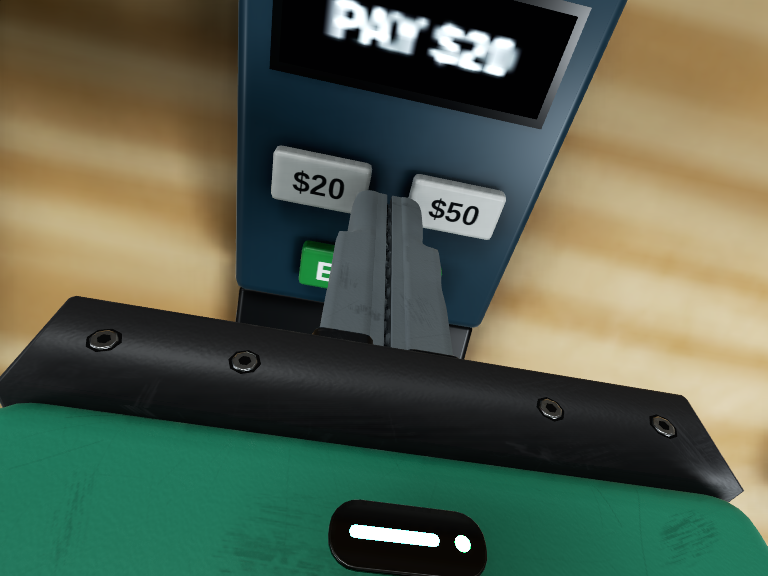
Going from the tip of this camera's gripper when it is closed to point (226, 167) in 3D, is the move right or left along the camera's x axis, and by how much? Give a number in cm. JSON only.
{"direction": "left", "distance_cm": 7.7}

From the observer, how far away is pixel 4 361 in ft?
0.819

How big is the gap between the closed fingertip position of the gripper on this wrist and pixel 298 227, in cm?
4.6

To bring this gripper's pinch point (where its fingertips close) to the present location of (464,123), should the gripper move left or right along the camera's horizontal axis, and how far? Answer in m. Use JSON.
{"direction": "right", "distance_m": 0.029}

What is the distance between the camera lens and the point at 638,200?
0.793ft

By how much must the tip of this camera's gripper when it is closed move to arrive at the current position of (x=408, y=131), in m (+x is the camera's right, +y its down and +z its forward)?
(0.009, -0.032, 0.004)

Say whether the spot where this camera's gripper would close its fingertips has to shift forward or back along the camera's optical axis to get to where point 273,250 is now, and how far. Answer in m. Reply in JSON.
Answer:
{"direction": "forward", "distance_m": 0.037}

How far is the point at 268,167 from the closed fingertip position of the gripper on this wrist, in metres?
0.051

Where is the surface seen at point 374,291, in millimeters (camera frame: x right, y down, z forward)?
(-2, 1, 114)

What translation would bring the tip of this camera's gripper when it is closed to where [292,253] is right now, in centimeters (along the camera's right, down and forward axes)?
(-3.9, 0.9, 3.7)

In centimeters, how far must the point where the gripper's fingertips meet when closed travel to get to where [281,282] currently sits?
7.0

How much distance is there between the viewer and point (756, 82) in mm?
228

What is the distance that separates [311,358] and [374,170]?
0.116 meters

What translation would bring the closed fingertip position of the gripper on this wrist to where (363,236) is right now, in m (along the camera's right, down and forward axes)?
(-0.006, 0.010, -0.033)

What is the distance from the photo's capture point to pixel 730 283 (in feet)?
0.847

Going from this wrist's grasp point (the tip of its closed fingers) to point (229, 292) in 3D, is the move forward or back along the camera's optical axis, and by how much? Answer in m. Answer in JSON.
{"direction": "forward", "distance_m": 0.082}

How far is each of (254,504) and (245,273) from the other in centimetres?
16.3

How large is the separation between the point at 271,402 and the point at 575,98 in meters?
0.148

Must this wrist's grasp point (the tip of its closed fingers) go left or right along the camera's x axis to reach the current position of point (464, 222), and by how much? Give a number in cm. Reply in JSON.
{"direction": "right", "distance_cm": 3.1}

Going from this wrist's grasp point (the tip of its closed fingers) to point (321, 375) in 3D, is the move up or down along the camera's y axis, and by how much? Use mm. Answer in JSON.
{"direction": "down", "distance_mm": 38}
